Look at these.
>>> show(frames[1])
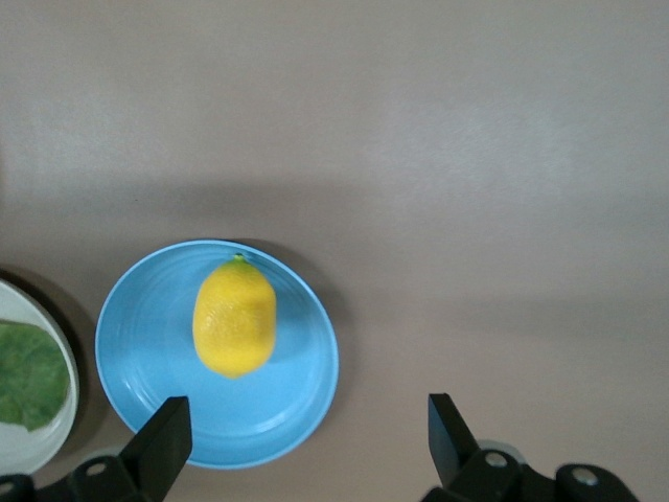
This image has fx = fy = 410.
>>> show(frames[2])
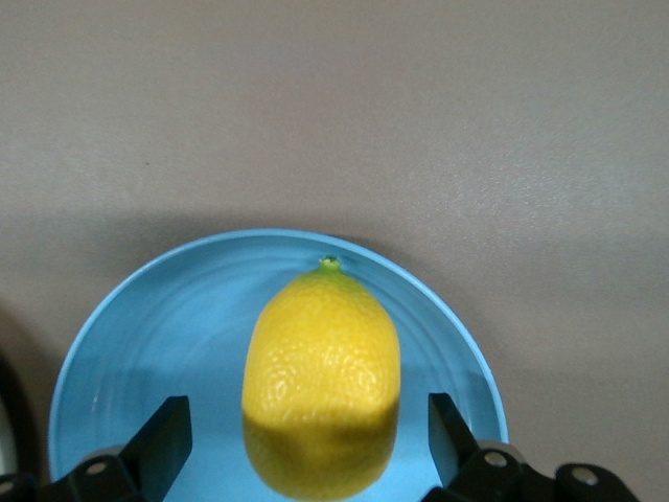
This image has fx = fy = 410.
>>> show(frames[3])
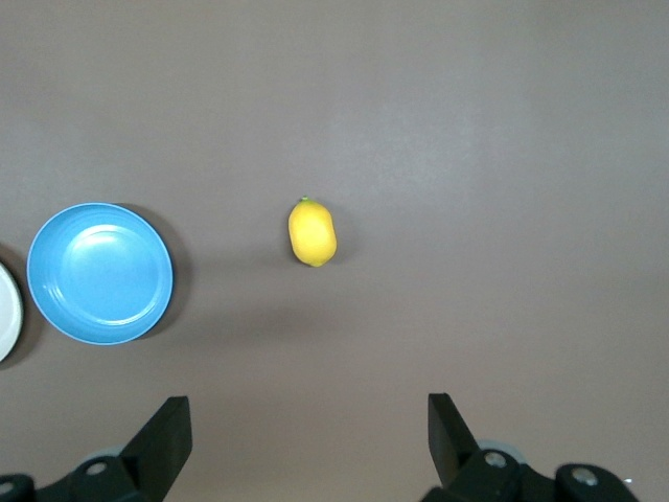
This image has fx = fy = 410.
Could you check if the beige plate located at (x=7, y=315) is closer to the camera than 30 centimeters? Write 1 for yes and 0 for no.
0
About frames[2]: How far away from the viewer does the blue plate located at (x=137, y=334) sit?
18.0 centimeters
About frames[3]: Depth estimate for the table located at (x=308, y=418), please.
59.8 centimeters
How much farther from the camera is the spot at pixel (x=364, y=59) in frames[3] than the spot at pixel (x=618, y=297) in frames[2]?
35.8 centimeters
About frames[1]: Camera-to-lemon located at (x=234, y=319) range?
28.1 centimeters
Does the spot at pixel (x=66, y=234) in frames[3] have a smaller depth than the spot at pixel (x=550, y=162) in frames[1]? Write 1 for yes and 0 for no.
0
